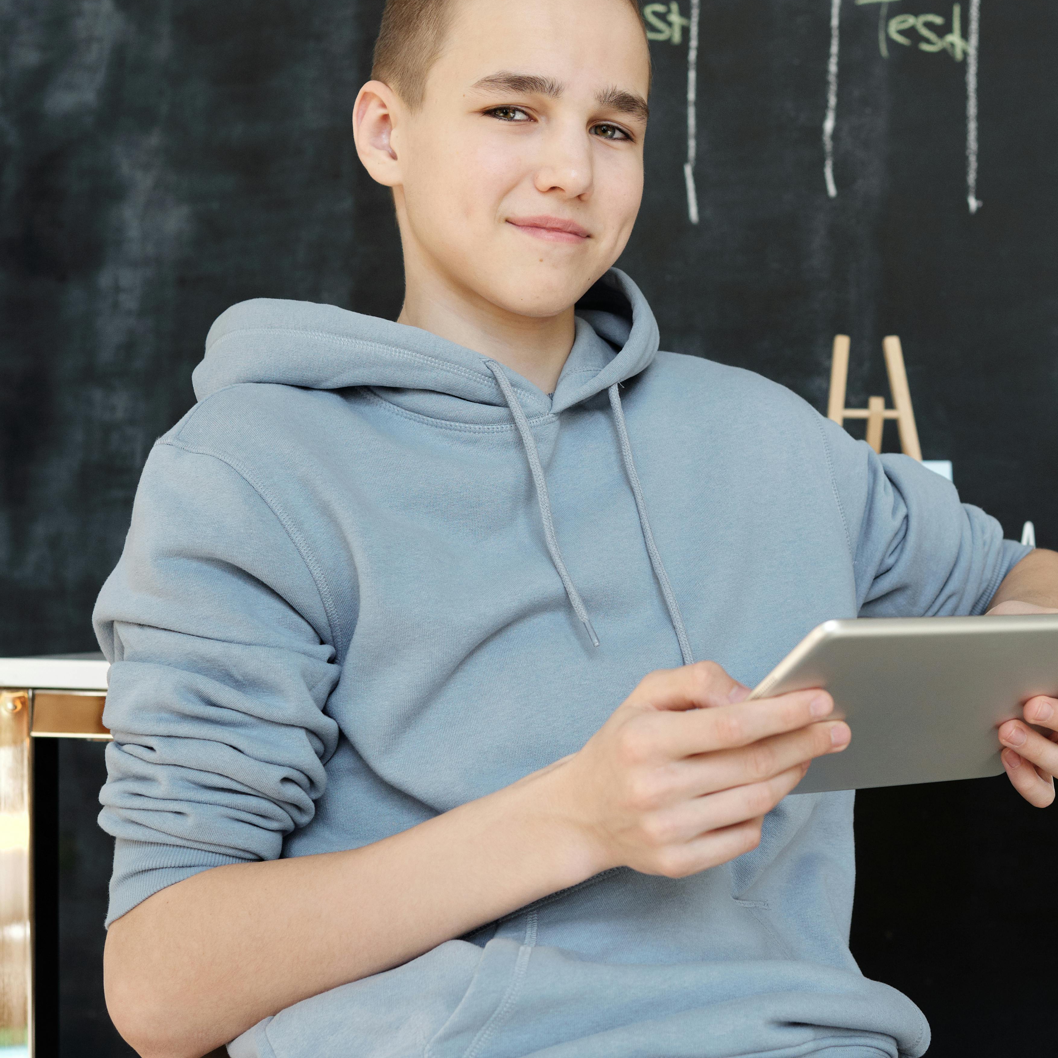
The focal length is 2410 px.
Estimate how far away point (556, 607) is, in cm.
140.4
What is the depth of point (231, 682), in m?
1.300
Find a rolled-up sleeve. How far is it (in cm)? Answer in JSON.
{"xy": [209, 680], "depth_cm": 128.9}
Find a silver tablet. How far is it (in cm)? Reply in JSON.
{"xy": [951, 684], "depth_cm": 123.3}
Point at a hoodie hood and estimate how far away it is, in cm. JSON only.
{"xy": [454, 387], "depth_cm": 143.7}
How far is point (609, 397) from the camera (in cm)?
151.9
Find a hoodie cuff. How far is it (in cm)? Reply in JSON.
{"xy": [158, 871], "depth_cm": 127.8}
